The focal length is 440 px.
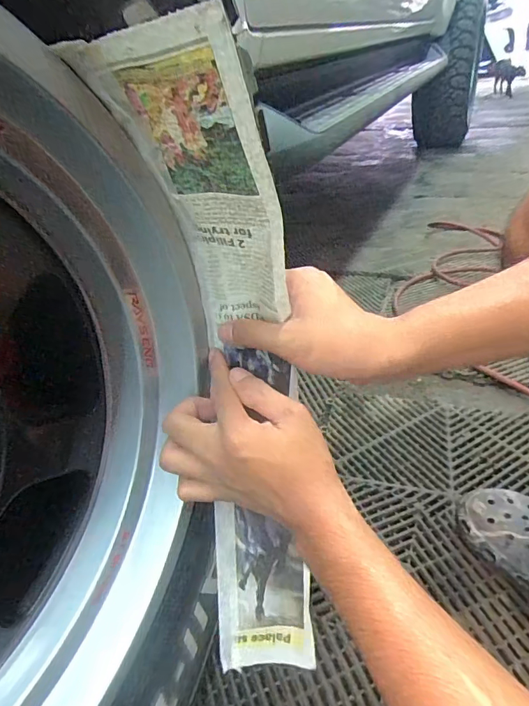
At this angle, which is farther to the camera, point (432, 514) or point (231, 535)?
point (432, 514)

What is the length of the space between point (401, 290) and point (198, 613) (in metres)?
0.975

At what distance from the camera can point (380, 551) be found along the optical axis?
0.927ft

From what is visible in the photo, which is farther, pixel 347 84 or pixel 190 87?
pixel 347 84

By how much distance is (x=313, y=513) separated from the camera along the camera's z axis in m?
0.297

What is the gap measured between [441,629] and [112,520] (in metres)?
0.262

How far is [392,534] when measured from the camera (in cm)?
58.9

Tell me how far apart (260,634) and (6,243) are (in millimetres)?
404

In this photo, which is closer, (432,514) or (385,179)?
(432,514)

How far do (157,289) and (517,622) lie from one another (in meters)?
0.521

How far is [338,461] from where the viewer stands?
28.09 inches

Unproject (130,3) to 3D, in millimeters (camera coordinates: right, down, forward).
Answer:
(-65, -170, 217)

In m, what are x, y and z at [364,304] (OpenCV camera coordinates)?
(0.260, -0.126, 1.159)

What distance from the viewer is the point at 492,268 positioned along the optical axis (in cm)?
120.8

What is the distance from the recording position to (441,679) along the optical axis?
223mm

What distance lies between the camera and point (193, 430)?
335mm

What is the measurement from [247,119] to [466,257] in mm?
1189

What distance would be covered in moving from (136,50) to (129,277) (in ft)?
0.510

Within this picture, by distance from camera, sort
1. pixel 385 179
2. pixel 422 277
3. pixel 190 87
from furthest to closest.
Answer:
1. pixel 385 179
2. pixel 422 277
3. pixel 190 87

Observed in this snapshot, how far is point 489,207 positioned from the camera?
1.556 metres

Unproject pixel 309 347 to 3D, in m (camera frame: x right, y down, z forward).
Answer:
(0.032, -0.004, 0.315)

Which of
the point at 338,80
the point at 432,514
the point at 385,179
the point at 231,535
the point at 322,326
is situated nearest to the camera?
the point at 322,326

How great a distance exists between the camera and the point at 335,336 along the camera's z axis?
312 millimetres
